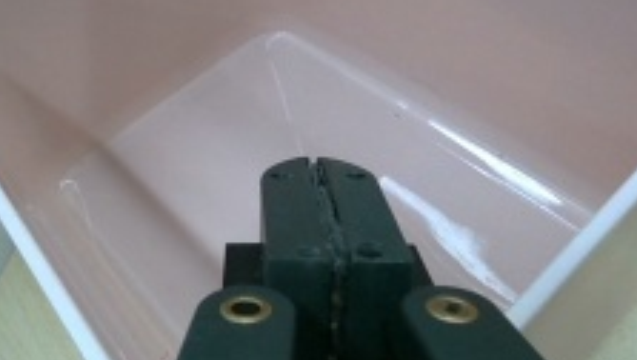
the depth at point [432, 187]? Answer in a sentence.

That's 24.8 cm.

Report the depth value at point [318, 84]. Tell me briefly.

Roughly 29.1 cm from the viewpoint.

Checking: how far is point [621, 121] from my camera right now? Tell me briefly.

Roughly 19.7 cm from the viewpoint.

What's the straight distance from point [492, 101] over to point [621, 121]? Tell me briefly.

About 5.0 cm apart.

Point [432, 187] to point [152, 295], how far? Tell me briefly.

About 11.6 cm, straight-line.

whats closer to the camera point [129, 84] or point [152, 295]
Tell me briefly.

point [152, 295]

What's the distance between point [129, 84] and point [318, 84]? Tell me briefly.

About 8.7 cm apart.

